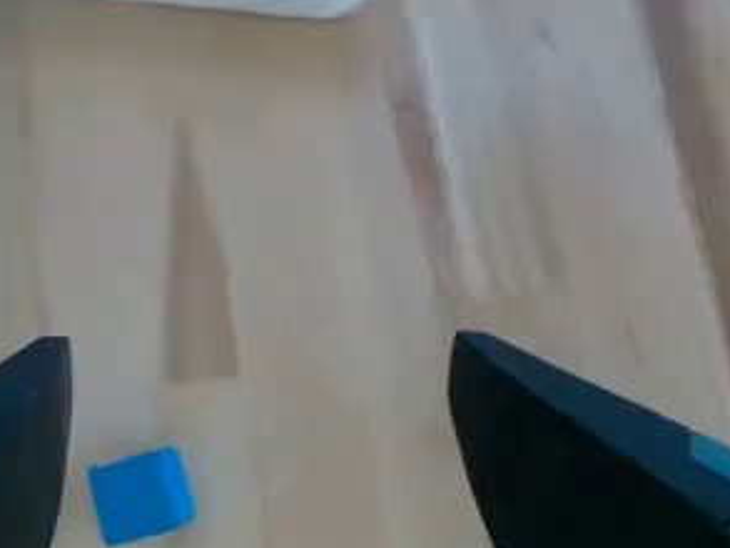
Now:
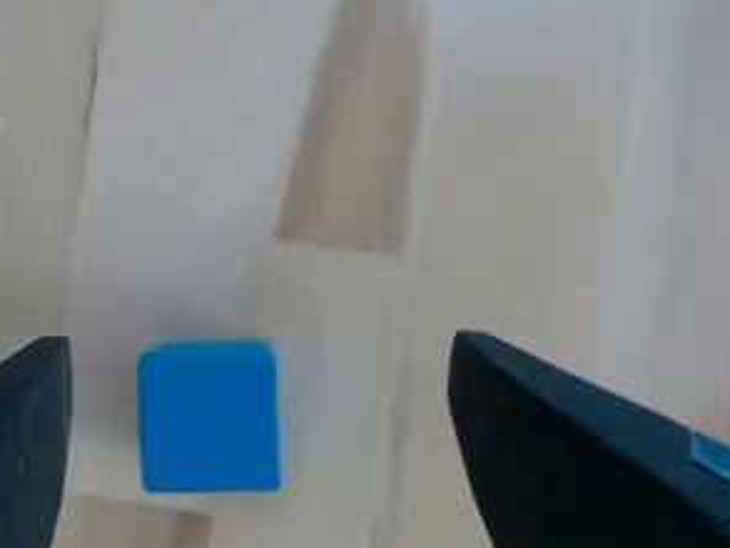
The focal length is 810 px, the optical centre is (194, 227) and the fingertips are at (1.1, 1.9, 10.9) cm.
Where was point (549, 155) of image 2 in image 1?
[310, 294]
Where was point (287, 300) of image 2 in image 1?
[179, 419]
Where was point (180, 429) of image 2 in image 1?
[118, 509]
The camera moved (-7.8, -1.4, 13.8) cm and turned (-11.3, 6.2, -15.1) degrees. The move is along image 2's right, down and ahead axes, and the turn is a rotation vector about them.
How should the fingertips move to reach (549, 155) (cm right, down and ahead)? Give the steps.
Same point in image 1: (310, 294)
Lens distortion: small
Without the rotation = (310, 294) rotated by (11.3, -6.2, 15.1) degrees = (222, 152)
Shift in x = 222 - 549 = -327 px
Pixels from centre = 222 - 194 = 28 px
Depth = (focal length * move right - pixels from centre * move ahead) / shift = (810 * (-7.8) - 28 * 13.8) / (-327) = (-6318 - 386.4) / (-327) = -6704.4 / (-327) = 20.5 cm
Right of the camera = (x - centre x) * depth / focal length = (549 - 194) * 20.5 / 810 = 9.0 cm
Down from the camera = (y - centre y) * depth / focal length = (155 - 227) * 20.5 / 810 = -1.8 cm
Offset = (right, down, depth) - fingertips = (9.0, -1.8, 20.5) - (1.1, 1.9, 10.9) = (7.9, -3.7, 9.6) cm
Between the fingers? no
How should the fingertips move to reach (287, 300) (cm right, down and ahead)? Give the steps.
Same point in image 1: (179, 419)
Lens distortion: small
Without the rotation = (179, 419) rotated by (11.3, -6.2, 15.1) degrees = (65, 237)
Shift in x = 65 - 287 = -222 px
Pixels from centre = 65 - 194 = -129 px
Depth = (focal length * move right - pixels from centre * move ahead) / shift = (810 * (-7.8) - (-129) * 13.8) / (-222) = (-6318 - (-1780.2)) / (-222) = -4537.8 / (-222) = 20.4 cm
Right of the camera = (x - centre x) * depth / focal length = (287 - 194) * 20.4 / 810 = 2.3 cm
Down from the camera = (y - centre y) * depth / focal length = (300 - 227) * 20.4 / 810 = 1.8 cm
Offset = (right, down, depth) - fingertips = (2.3, 1.8, 20.4) - (1.1, 1.9, 10.9) = (1.2, -0.1, 9.5) cm
Between the fingers? no
